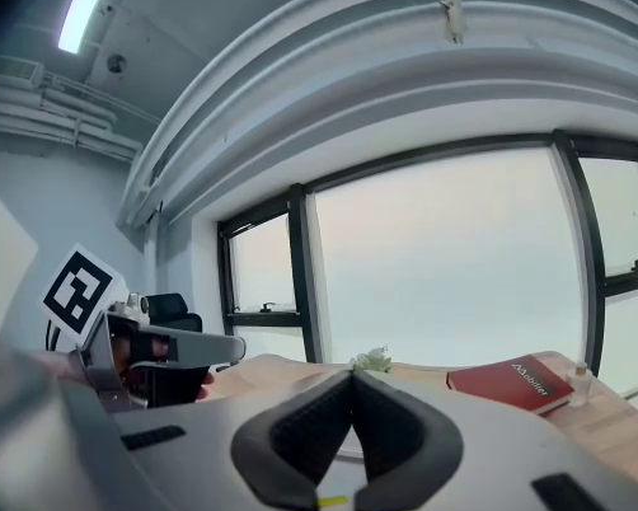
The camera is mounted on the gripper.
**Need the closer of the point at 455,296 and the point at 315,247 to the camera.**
The point at 455,296.

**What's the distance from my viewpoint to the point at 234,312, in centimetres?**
158.6 centimeters.

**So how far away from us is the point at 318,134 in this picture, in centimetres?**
91.1 centimeters.

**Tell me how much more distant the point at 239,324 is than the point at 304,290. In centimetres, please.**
37.4 centimeters.

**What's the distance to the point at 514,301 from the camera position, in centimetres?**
60.9 centimeters.

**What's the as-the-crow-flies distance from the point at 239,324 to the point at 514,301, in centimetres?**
187.4 centimeters.

